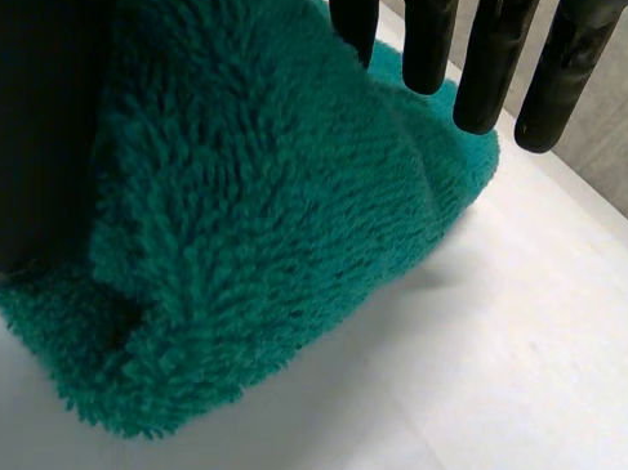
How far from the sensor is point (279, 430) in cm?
10.7

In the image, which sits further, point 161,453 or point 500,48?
point 500,48

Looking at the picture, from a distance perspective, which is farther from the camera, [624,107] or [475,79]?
[624,107]

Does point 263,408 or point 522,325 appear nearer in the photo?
point 263,408

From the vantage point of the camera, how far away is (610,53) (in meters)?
0.569

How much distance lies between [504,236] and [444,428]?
0.155 meters

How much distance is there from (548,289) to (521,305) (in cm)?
4.1

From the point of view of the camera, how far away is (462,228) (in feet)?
0.787

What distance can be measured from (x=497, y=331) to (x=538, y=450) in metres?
0.047

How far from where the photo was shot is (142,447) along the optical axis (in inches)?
3.61

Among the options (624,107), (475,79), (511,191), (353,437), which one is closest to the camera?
(353,437)

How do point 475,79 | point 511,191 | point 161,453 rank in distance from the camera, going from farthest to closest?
1. point 511,191
2. point 475,79
3. point 161,453

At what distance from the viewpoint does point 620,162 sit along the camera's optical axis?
0.566 meters

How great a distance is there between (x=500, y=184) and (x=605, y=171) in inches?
12.89

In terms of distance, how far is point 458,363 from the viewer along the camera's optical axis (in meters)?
0.157

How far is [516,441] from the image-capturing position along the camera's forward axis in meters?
0.145

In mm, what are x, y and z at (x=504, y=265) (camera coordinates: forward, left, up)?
(233, -89, -14)

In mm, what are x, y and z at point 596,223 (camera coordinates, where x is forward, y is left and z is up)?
(425, -243, 10)

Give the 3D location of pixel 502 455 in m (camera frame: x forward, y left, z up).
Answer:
(0.137, -0.052, -0.061)

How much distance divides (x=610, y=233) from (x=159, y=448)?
44.0cm

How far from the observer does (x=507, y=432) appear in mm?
145

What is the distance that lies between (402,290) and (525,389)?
2.07 inches

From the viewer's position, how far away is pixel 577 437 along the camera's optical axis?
16.2cm
